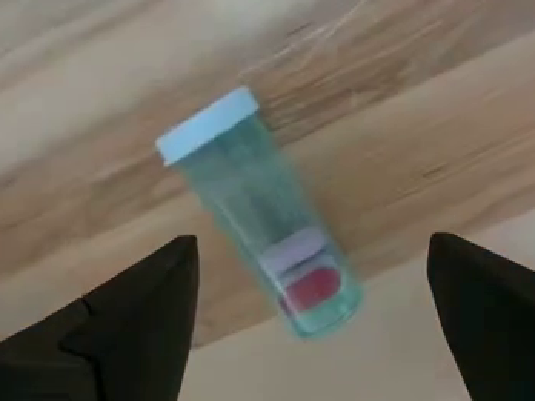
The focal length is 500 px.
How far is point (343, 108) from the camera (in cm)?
13.3
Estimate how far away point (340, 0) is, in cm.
12.8
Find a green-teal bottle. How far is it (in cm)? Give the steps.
Position in the image: (263, 235)
Edge pixels: (199, 112), (330, 329)
Size in pixels = √((330 - 199)² + (329 - 112)²) = 253 px
True size ≈ 6.8 cm
Depth = focal length · true size / size in pixels = 500 · 6.8 / 253 = 13.4 cm
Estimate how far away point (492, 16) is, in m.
0.13
